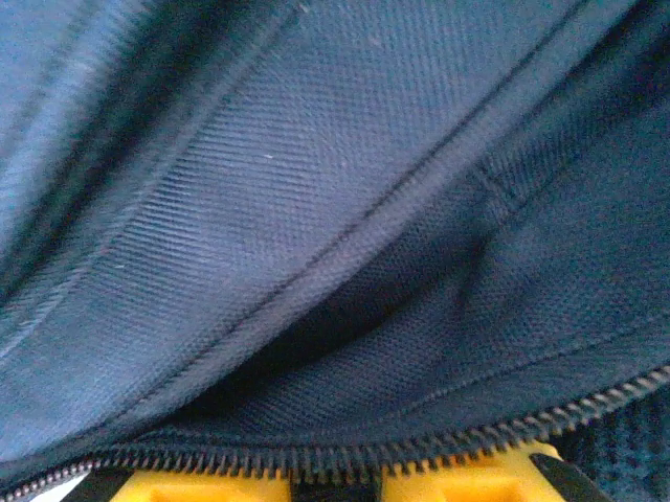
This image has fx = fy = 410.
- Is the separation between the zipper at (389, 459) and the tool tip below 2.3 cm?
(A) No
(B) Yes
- A
